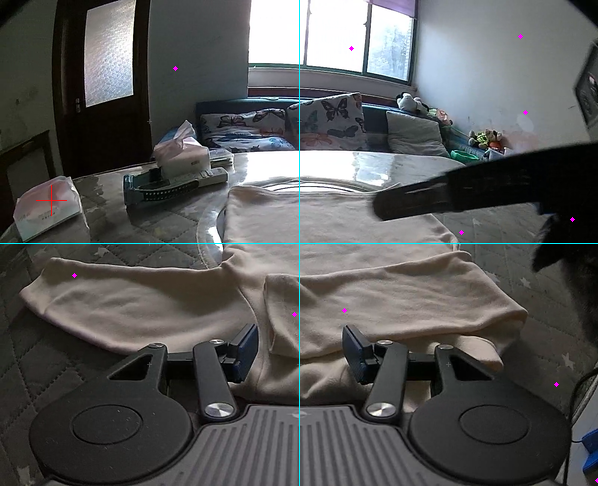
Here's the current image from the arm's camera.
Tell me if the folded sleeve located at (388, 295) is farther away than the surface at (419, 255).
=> No
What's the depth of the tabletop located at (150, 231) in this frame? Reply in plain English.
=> 0.308 m or so.
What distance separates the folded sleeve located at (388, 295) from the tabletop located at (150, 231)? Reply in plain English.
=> ~0.282 m
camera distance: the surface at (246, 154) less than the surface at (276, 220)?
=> No
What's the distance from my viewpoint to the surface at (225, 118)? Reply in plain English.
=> Maybe 1.711 m.
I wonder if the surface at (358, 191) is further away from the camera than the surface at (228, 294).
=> Yes
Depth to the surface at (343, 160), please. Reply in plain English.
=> About 0.587 m from the camera.
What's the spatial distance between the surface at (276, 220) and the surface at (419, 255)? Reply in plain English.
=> That's roughly 0.179 m.
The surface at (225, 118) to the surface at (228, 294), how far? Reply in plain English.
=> It comes to 1.879 m.
